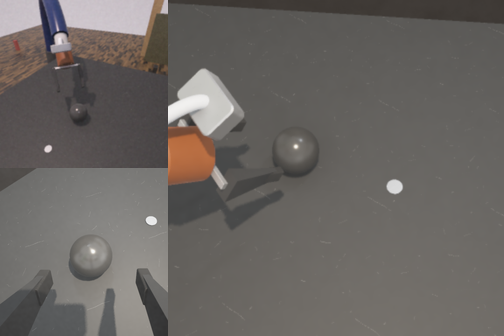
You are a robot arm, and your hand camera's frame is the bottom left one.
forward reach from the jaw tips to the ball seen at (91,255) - 5.6 cm
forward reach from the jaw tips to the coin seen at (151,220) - 17.1 cm
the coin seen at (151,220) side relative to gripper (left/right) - right
